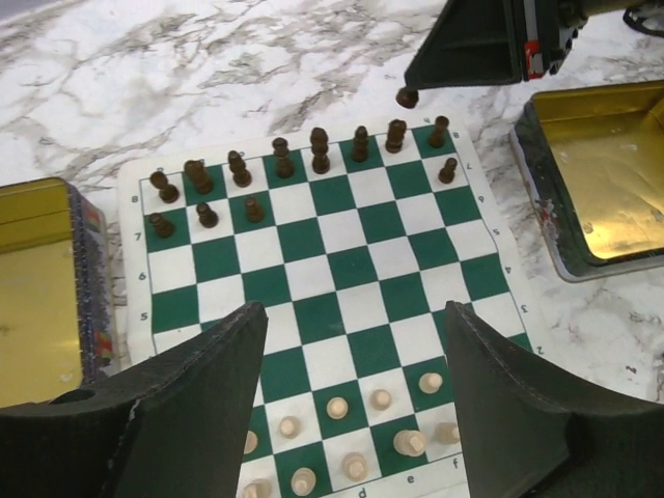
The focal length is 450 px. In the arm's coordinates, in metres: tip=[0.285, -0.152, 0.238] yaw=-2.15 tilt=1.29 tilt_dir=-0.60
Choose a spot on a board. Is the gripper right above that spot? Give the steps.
Board: at (379, 243)
Where the gripper would land: (342, 394)
Offset right in the image ≈ 0.029 m
Offset up in the image ≈ 0.129 m
Image right, in the arm's axes = (cos(yaw), sin(yaw)) = (cos(-2.15), sin(-2.15)) = (-0.547, -0.837)
Image up, in the arm's axes = (-sin(yaw), cos(yaw)) = (0.837, -0.547)
Move = offset right × image right + offset up × image up = 0.029 × (-0.547, -0.837) + 0.129 × (0.837, -0.547) = (0.092, -0.095) m
New position = tip + move = (0.285, -0.152) + (0.092, -0.095) = (0.377, -0.247) m
Length of the move = √(0.092² + (-0.095)²) = 0.132 m
Lined up (within 0.02 m)? 0.132 ≥ 0.02, so no
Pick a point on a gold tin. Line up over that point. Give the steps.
Gold tin: at (641, 196)
Where the gripper would land: (342, 394)
Offset right in the image ≈ 0.289 m
Offset up in the image ≈ 0.188 m
Image right, in the arm's axes = (cos(yaw), sin(yaw)) = (cos(-2.15), sin(-2.15)) = (-0.547, -0.837)
Image up, in the arm's axes = (-sin(yaw), cos(yaw)) = (0.837, -0.547)
Move = offset right × image right + offset up × image up = 0.289 × (-0.547, -0.837) + 0.188 × (0.837, -0.547) = (-0.001, -0.345) m
New position = tip + move = (0.285, -0.152) + (-0.001, -0.345) = (0.284, -0.497) m
Length of the move = √((-0.001)² + (-0.345)²) = 0.345 m
Lined up already (within 0.02 m)? 0.345 ≥ 0.02, so no
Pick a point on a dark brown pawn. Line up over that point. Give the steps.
Dark brown pawn: at (168, 192)
Where the gripper would land: (342, 394)
Offset right in the image ≈ -0.157 m
Offset up in the image ≈ 0.167 m
Image right, in the arm's axes = (cos(yaw), sin(yaw)) = (cos(-2.15), sin(-2.15)) = (-0.547, -0.837)
Image up, in the arm's axes = (-sin(yaw), cos(yaw)) = (0.837, -0.547)
Move = offset right × image right + offset up × image up = -0.157 × (-0.547, -0.837) + 0.167 × (0.837, -0.547) = (0.226, 0.040) m
New position = tip + move = (0.285, -0.152) + (0.226, 0.040) = (0.511, -0.112) m
Length of the move = √(0.226² + 0.040²) = 0.230 m
Lined up already (within 0.02 m)? 0.230 ≥ 0.02, so no
